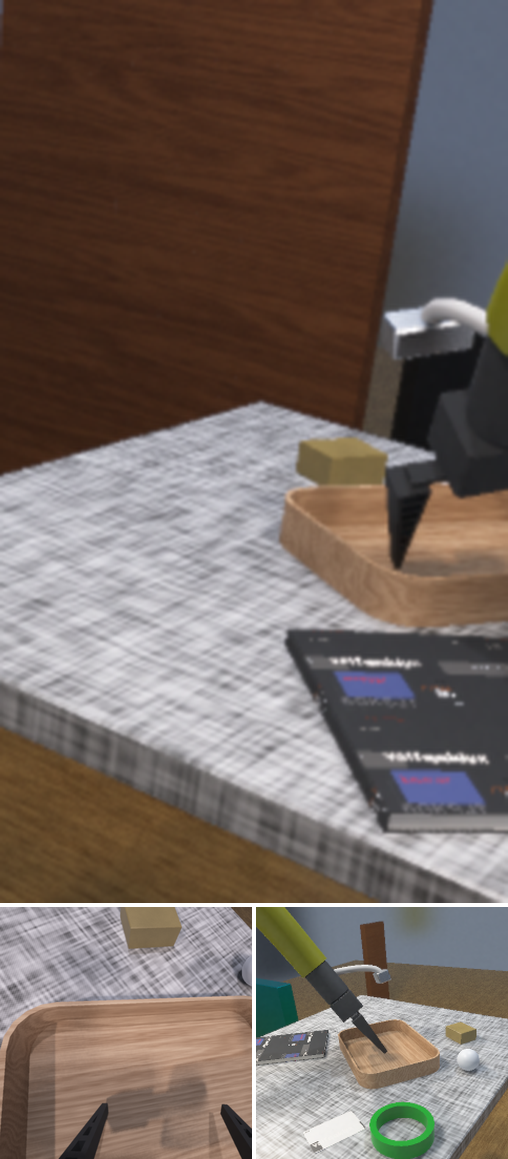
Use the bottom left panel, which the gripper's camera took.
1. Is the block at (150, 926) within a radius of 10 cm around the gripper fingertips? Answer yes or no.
No
